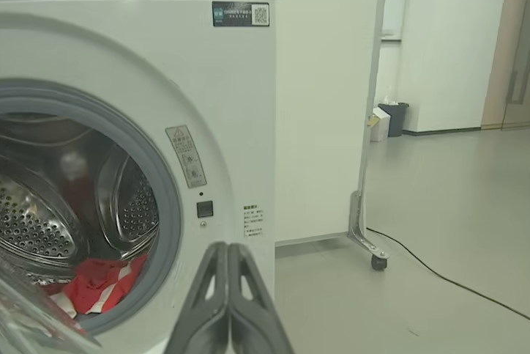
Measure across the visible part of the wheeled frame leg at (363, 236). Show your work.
Actual size ≈ 21.9 cm
Opposite edges: (351, 205), (377, 269)
Size in the image = √((377 − 351)² + (269 − 205)²) = 69 px
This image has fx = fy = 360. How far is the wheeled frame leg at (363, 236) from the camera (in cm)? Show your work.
Distance from the camera = focal length × actual size / size in the image = 360 × 21.9 / 69 = 114.3 cm
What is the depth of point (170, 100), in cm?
38.0
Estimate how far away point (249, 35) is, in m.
0.369
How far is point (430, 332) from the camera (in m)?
0.841
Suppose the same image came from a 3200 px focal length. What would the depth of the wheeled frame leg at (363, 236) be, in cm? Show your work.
Distance from the camera = focal length × actual size / size in the image = 3200 × 21.9 / 69 = 1015.7 cm
